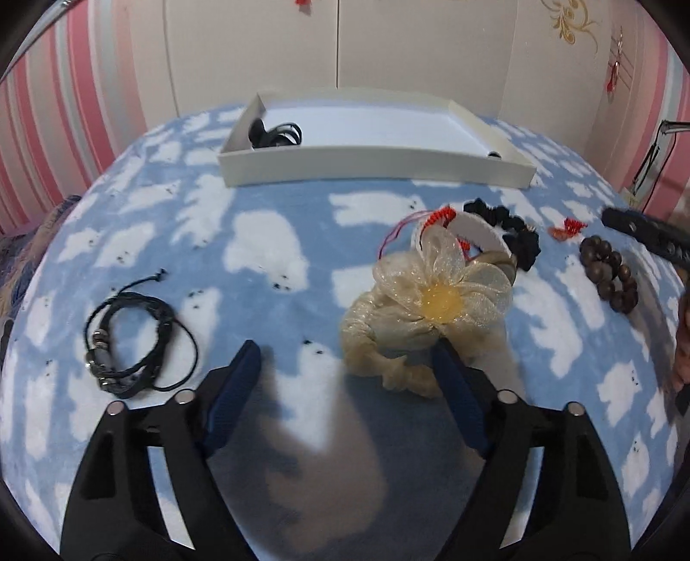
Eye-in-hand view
What's the depth of the cream fabric flower scrunchie at x=431, y=302 in this frame in millimetres?

107

Give an estimate of the distance between the white tray at x=375, y=166 and the spot at pixel x=456, y=95. [millimetres]

426

Are the camera and the white tray at x=375, y=166 separated by more than 100 mm? (Y/N)

Y

